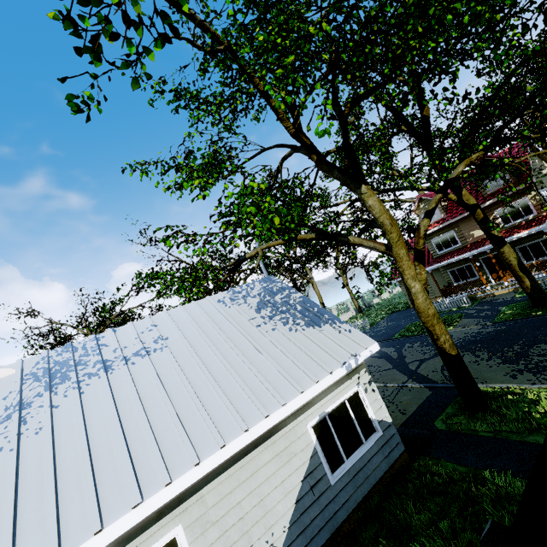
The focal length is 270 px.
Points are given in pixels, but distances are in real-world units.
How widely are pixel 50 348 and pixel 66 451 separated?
26.8 metres

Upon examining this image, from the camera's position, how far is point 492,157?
1928cm

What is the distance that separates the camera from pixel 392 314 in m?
28.8

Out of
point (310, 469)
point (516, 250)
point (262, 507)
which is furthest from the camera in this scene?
point (516, 250)

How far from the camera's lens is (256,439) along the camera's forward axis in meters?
5.79

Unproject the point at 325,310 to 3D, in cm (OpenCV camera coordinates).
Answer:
(168, 121, 891)

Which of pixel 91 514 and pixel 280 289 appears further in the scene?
pixel 280 289

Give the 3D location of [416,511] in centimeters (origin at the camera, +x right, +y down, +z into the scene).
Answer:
(297, 494, 568)

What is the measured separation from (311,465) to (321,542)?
4.53ft

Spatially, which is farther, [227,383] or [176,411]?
[227,383]

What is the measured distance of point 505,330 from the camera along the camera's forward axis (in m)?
13.5

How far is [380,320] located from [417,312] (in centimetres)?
2150

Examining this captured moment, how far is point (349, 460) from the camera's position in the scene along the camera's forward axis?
21.8ft

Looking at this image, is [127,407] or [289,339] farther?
[289,339]

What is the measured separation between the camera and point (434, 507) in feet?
18.6

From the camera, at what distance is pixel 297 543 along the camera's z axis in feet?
18.0

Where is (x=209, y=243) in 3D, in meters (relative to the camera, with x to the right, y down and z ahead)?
(-1.86, -0.89, 8.00)

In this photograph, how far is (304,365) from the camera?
6816 millimetres

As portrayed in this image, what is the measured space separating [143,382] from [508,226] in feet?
81.7

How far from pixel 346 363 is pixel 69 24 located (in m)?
7.53

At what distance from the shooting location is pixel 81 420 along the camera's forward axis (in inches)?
211

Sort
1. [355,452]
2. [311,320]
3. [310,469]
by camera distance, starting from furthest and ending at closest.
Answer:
[311,320]
[355,452]
[310,469]

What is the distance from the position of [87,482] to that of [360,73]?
42.9 feet
